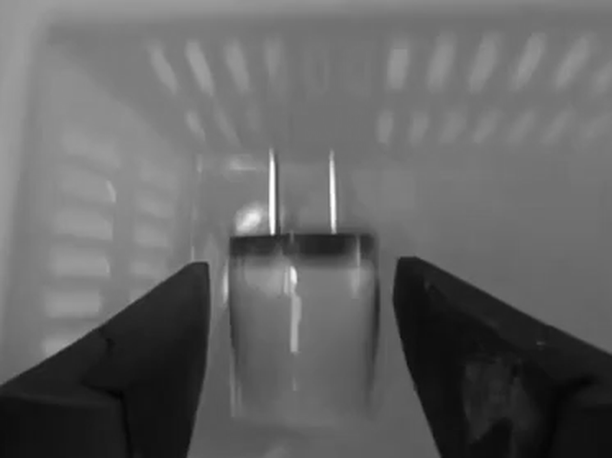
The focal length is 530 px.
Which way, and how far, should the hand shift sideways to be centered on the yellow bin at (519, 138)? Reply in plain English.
That's 0.046 m right.

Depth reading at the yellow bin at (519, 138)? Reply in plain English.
It's about 0.115 m away.

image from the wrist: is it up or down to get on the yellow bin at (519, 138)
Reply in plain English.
Needs to go up.

